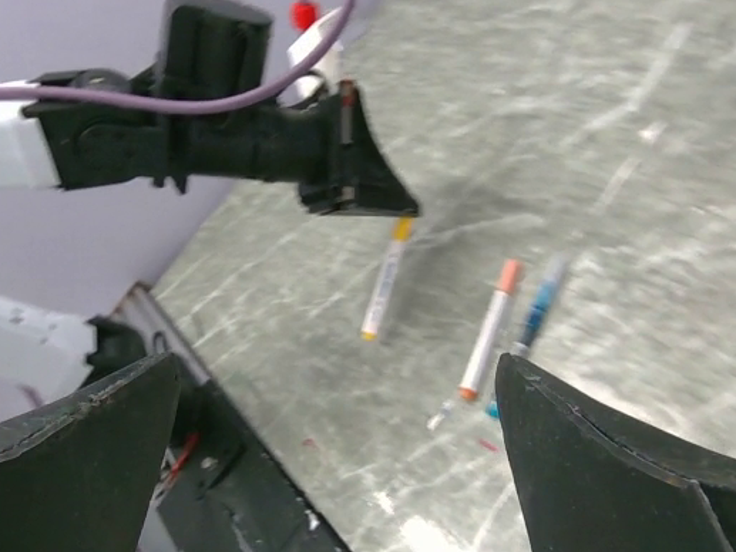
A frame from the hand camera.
<question>How far off is pixel (x=607, y=544) from pixel (x=735, y=333)?
a) 24 in b) 44 in c) 13 in d) 80 in</question>
<answer>c</answer>
<question>Estimate the distance between the camera and pixel (x=735, y=333).
a) 14 in b) 10 in</question>
<answer>a</answer>
<question>Depth estimate for pixel (x=373, y=308), please.
a) 40 in b) 10 in c) 20 in d) 5 in</question>
<answer>c</answer>
<question>Give the depth of pixel (x=51, y=123) relative to the camera.
a) 28 in b) 57 in c) 7 in d) 14 in</question>
<answer>d</answer>
<question>Find the distance between pixel (x=607, y=544) and the camera.
a) 3 in b) 7 in c) 2 in</question>
<answer>a</answer>
<question>Which one is less deep in the scene, pixel (x=333, y=548) or pixel (x=71, y=67)?
a) pixel (x=333, y=548) b) pixel (x=71, y=67)</question>
<answer>a</answer>
